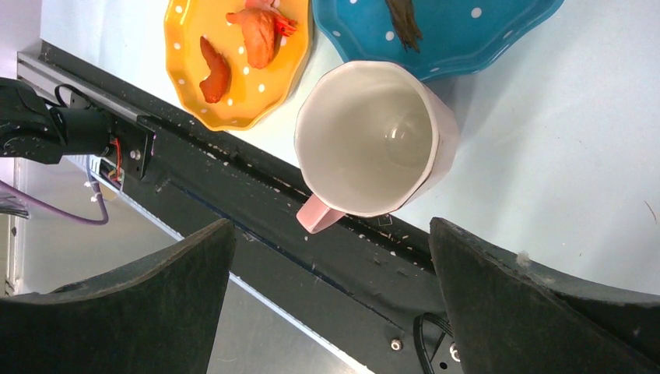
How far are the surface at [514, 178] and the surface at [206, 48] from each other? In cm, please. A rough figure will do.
around 32cm
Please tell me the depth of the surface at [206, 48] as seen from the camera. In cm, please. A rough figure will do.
around 36cm
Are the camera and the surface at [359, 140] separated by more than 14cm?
yes
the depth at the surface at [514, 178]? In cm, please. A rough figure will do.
around 24cm
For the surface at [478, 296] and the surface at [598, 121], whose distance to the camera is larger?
the surface at [598, 121]
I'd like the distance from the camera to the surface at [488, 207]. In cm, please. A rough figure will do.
around 25cm
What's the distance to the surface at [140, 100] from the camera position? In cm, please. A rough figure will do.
around 46cm
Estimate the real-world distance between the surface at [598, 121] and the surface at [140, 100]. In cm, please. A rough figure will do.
around 51cm
